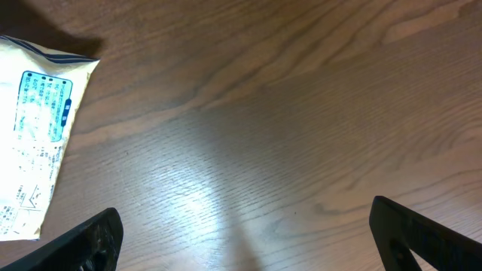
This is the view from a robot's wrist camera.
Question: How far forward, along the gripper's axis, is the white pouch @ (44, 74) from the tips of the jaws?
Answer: 125mm

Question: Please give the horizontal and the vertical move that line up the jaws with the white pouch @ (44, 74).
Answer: 158mm left, then 34mm up

